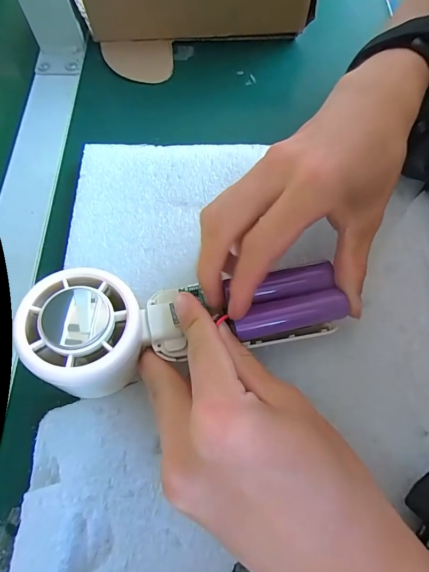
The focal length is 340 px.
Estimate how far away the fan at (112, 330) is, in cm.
18.1
